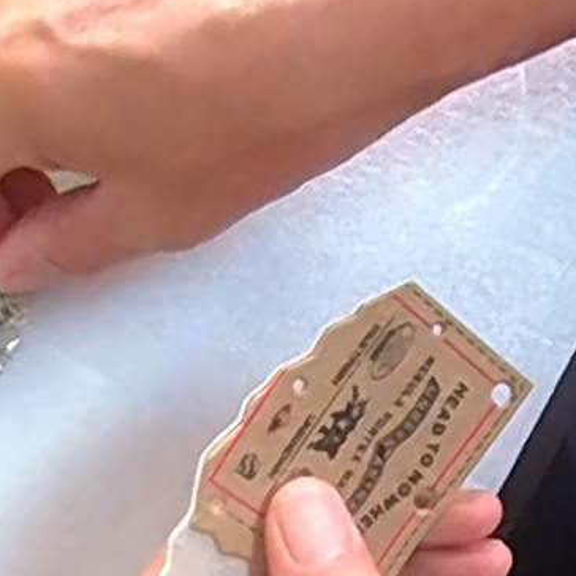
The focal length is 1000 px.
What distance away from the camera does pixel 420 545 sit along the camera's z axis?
0.754 feet

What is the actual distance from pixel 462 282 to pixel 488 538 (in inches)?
3.02

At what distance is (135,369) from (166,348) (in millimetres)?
10

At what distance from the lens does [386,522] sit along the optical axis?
0.725 ft

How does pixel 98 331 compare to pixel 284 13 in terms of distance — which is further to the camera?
pixel 98 331

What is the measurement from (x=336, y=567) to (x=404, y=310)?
0.057 metres

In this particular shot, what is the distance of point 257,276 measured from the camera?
279 mm

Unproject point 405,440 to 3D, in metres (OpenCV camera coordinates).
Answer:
(0.026, 0.034, 0.220)

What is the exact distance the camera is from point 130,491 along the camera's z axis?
0.890 ft

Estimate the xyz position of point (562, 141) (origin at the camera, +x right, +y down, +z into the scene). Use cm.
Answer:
(7.7, -4.1, 28.4)

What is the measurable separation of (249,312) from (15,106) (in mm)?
92

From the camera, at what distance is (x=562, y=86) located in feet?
0.945

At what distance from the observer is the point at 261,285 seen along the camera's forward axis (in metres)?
0.279

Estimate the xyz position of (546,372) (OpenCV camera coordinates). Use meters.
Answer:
(0.070, 0.023, 0.271)

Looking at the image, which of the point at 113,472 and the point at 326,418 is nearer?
the point at 326,418

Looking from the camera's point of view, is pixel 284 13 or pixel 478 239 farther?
pixel 478 239

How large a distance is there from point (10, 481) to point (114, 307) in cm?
5.6

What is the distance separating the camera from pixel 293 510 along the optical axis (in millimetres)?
204

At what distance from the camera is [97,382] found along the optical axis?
10.83 inches

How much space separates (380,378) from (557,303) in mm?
80

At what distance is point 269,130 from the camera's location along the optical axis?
0.699 feet
